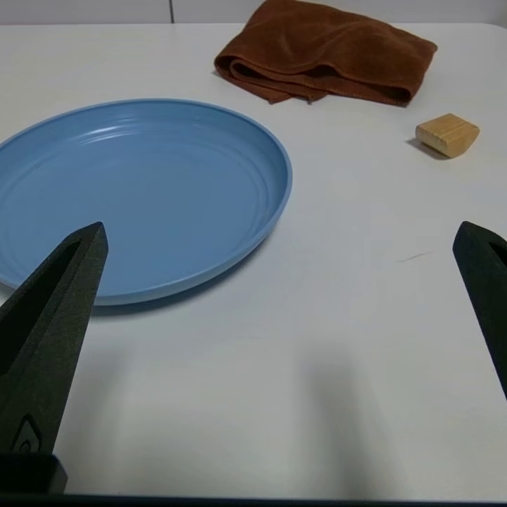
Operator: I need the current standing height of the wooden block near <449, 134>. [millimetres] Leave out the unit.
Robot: 21
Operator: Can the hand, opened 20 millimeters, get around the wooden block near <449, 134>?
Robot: no
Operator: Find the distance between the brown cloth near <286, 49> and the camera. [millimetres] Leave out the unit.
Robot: 435
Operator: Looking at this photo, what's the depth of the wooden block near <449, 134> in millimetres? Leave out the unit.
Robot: 327
